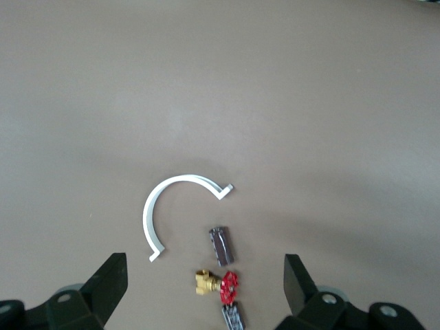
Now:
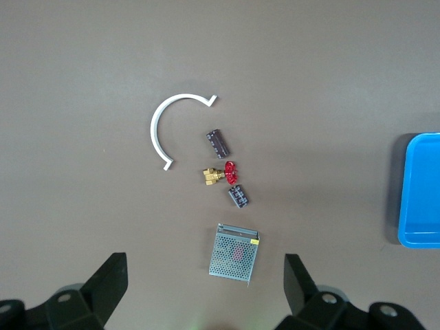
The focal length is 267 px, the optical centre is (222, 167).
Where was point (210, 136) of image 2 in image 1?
[213, 236]
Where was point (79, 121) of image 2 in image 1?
[72, 176]
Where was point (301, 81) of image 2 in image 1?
[346, 192]
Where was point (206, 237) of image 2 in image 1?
out of view
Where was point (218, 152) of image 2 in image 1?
[218, 258]
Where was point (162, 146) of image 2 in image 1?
[155, 228]
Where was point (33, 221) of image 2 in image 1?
out of view
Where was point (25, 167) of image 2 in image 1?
[6, 211]
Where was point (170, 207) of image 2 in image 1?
[148, 302]
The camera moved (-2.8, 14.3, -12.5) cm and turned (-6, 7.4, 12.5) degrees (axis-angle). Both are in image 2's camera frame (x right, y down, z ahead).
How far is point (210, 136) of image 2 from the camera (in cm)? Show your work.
Same point in image 1: (213, 236)
Lens distortion: small
Corrected for the turn = (213, 236) rotated by (6, -7.4, -12.5) degrees = (191, 212)
Parallax in y = 212 - 136 = 76 px
Pixels from centre = 212 - 167 = 45 px
Depth = (focal length * move down - pixels from centre * move ahead) / parallax = (267 * 14.3 - 45 * (-12.5)) / 76 = (3818.1 - (-562.5)) / 76 = 4380.6 / 76 = 57.6 cm
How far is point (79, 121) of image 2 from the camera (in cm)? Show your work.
Same point in image 1: (72, 176)
Lens distortion: small
Corrected for the turn = (72, 176) rotated by (6, -7.4, -12.5) degrees = (27, 187)
Parallax in y = 187 - 121 = 66 px
Pixels from centre = 187 - 167 = 20 px
Depth = (focal length * move down - pixels from centre * move ahead) / parallax = (267 * 14.3 - 20 * (-12.5)) / 66 = (3818.1 - (-250)) / 66 = 4068.1 / 66 = 61.6 cm
